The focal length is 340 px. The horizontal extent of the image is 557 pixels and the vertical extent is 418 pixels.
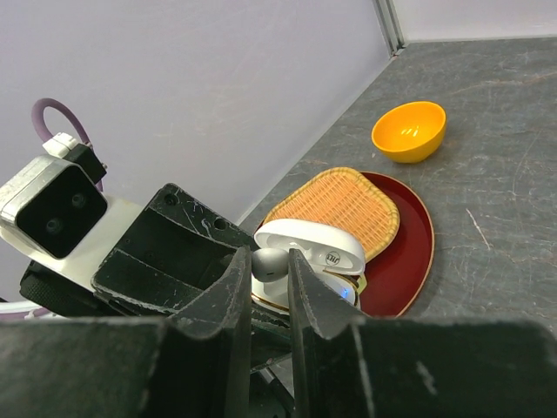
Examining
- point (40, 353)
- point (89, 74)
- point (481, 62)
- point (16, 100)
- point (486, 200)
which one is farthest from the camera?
point (481, 62)

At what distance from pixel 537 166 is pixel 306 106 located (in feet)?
1.518

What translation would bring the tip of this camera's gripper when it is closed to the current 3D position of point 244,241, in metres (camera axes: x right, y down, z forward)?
(-0.016, -0.003, 0.040)

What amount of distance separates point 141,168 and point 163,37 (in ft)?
0.734

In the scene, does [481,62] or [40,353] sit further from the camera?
[481,62]

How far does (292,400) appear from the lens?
41.3 cm

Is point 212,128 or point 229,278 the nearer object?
point 229,278

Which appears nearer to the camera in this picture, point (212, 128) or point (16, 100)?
point (16, 100)

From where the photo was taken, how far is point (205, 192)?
0.700 m

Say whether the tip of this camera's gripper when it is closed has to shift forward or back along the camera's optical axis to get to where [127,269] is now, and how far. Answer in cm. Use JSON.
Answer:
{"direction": "forward", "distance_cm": 2.3}

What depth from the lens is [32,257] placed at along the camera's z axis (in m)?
0.186

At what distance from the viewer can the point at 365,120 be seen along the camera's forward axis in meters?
0.684

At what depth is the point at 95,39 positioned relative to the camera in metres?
0.507

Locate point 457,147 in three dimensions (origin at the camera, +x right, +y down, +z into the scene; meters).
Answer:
(0.280, -0.096, 0.525)

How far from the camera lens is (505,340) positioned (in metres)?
0.033

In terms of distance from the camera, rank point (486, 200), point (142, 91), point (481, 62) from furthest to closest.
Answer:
point (481, 62), point (142, 91), point (486, 200)

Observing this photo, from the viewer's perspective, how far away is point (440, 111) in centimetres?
50.7

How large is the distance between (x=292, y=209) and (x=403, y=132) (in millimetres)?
224

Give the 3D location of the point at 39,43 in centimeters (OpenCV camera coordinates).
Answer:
(-33.3, -23.3, 47.2)

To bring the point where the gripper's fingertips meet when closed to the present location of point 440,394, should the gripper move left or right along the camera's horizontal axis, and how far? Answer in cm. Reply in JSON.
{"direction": "right", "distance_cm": 1.7}

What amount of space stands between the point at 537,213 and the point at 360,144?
313mm

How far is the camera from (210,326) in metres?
0.072

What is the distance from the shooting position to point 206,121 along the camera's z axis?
0.650 meters

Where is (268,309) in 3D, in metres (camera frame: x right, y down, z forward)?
(-0.004, 0.047, 0.161)

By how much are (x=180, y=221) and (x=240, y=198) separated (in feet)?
1.853

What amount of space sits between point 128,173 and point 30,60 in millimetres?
211

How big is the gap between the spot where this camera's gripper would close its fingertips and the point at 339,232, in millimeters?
31
